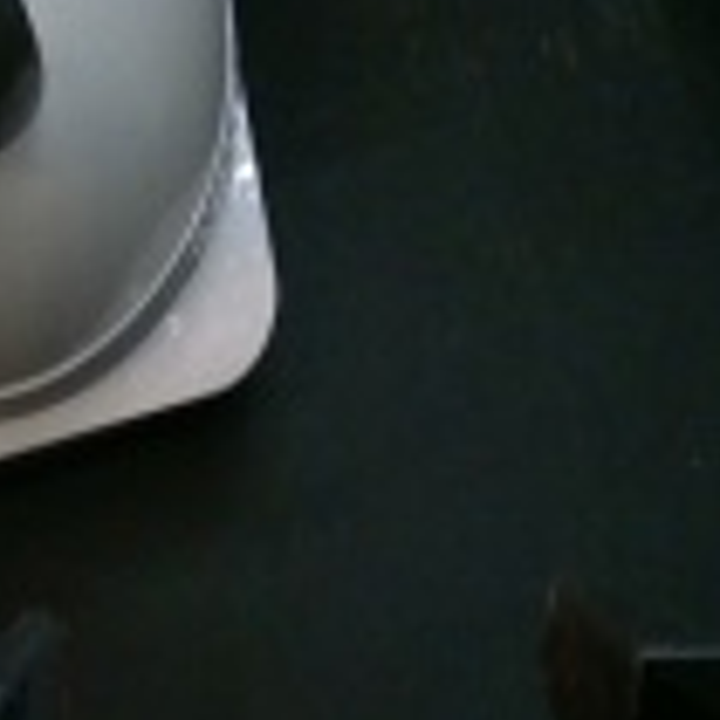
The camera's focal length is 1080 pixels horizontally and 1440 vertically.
Measured in 3D, the distance from pixel (x=229, y=99) to pixel (x=339, y=387) is 2.4 inches.
From the lens, pixel (x=30, y=113) is about 7.5 inches away.
The camera is separated from pixel (x=133, y=394) by 9.3 inches.
